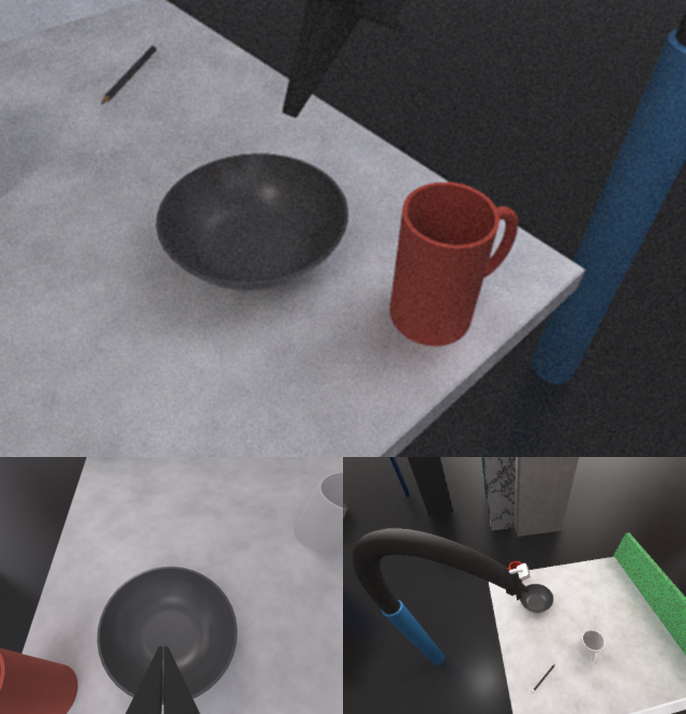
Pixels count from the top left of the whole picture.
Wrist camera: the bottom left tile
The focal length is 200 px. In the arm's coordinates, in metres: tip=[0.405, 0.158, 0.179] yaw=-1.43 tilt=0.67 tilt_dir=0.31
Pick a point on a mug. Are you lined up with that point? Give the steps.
Mug: at (35, 685)
Going straight down, the gripper lands at: (175, 671)
Gap right in the image ≈ -0.123 m
Gap up in the image ≈ -0.016 m
Image right, in the arm's axes = (cos(yaw), sin(yaw)) = (cos(-1.43), sin(-1.43)) = (0.140, -0.990)
Image up, in the arm's axes = (-sin(yaw), cos(yaw)) = (0.990, 0.140)
Move = gap right × image right + gap up × image up = -0.123 × (0.140, -0.990) + (-0.016) × (0.990, 0.140) = (-0.033, 0.120) m
Goal = tip + move = (0.405, 0.158) + (-0.033, 0.120) = (0.372, 0.278) m
Length of the move = √((-0.033)² + 0.120²) = 0.124 m
Lined up (within 0.02 m)? 0.124 ≥ 0.02, so no
